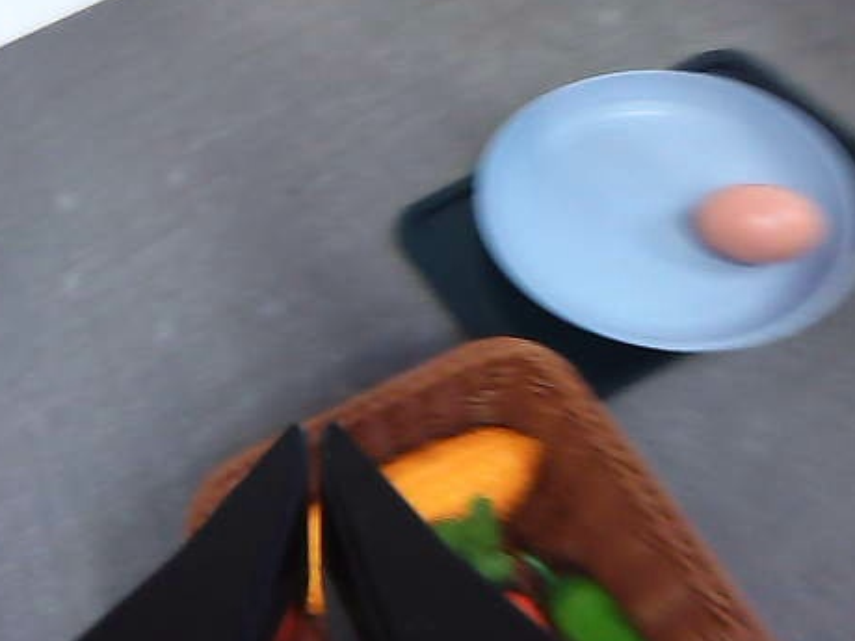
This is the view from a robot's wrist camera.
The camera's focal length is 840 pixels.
**Question:** is the reddish-brown egg over 0.077 m wide
A) No
B) Yes
**Answer:** A

**Question:** Which one is more distant from the lens: the wicker basket or the blue plate?
A) the blue plate
B) the wicker basket
**Answer:** A

**Question:** Nearer to camera: the yellow corn cob, or the reddish-brown egg?
A) the yellow corn cob
B) the reddish-brown egg
**Answer:** A

